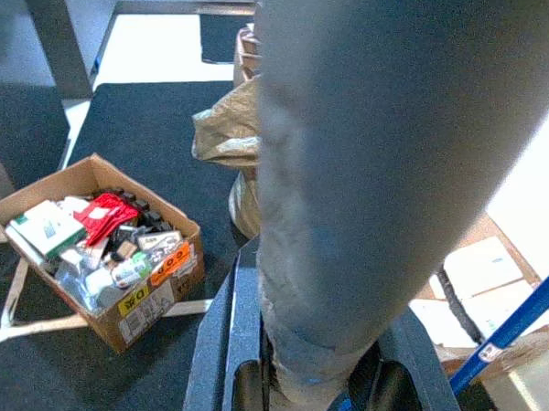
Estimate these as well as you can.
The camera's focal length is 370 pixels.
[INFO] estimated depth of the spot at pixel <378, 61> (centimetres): 4.2
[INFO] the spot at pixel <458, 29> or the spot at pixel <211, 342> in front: spot at pixel <458, 29>
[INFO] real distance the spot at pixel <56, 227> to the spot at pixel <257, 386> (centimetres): 90.2
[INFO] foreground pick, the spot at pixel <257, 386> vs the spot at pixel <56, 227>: spot at pixel <257, 386>
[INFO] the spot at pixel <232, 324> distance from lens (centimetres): 7.1
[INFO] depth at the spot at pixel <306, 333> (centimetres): 6.2
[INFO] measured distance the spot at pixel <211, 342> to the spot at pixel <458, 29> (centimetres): 6.4
